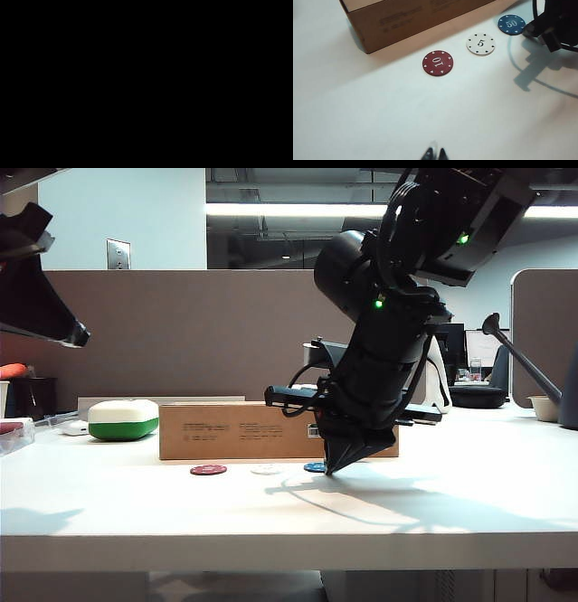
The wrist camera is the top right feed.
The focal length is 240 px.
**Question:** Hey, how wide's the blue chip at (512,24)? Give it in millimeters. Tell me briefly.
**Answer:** I'd put it at 36 millimetres.

